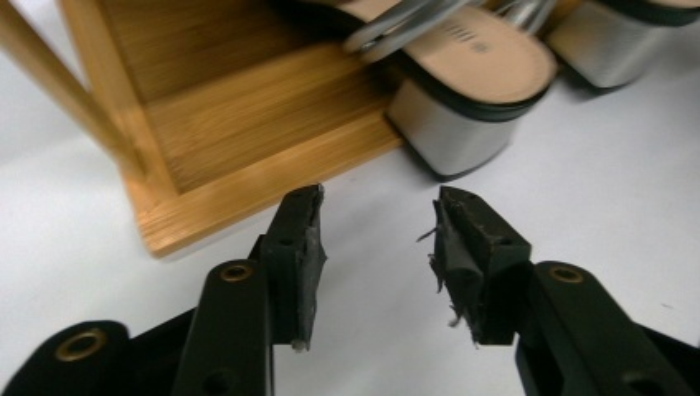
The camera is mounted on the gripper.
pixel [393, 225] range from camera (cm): 17.5
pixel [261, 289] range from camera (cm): 6.7
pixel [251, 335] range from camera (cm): 5.7
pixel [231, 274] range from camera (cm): 7.3
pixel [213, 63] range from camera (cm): 20.1
